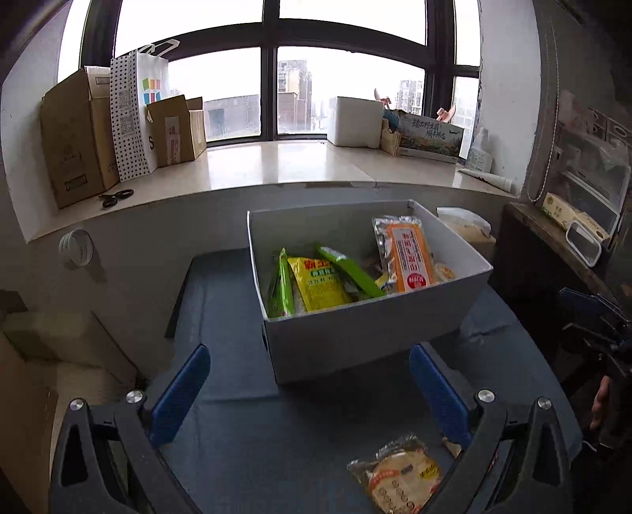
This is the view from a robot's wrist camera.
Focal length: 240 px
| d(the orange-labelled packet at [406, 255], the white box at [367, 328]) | 5.4 inches. |
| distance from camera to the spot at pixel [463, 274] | 12.1 inches. |
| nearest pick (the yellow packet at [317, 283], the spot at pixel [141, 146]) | The yellow packet at [317, 283]. |
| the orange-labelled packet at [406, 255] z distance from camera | 12.3 inches. |
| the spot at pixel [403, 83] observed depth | 30.3 inches. |
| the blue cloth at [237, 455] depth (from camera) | 7.5 inches. |
